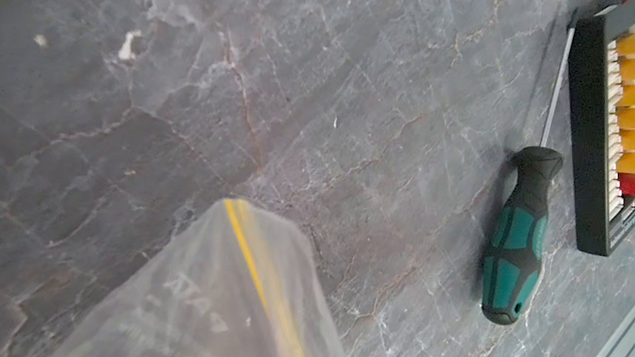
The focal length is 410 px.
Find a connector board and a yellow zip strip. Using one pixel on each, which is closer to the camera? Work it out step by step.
Connector board: pixel (610, 66), depth ≈ 23.1 cm
Yellow zip strip: pixel (235, 206), depth ≈ 13.3 cm
Comparison: 13.3 < 23.1
Closer to the camera: yellow zip strip
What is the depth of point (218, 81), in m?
0.124
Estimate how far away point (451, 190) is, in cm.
19.6
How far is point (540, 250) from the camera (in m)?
0.206
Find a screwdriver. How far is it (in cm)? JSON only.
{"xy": [512, 264], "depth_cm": 20.3}
